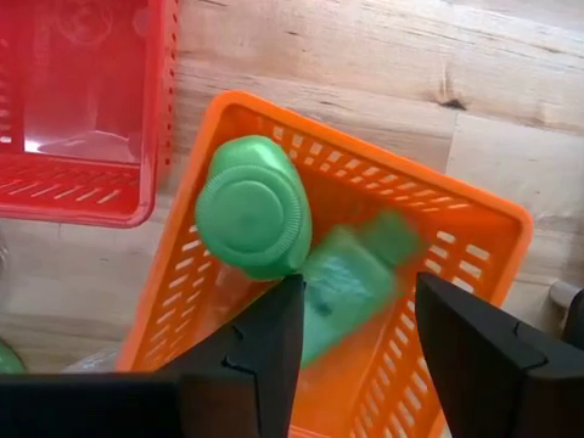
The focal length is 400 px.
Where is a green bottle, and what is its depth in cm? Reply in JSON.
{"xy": [348, 271], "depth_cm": 16.5}
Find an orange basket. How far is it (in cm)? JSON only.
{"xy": [364, 391], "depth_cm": 19.4}
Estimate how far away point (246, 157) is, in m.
0.107
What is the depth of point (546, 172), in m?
0.192
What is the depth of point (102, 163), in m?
0.171
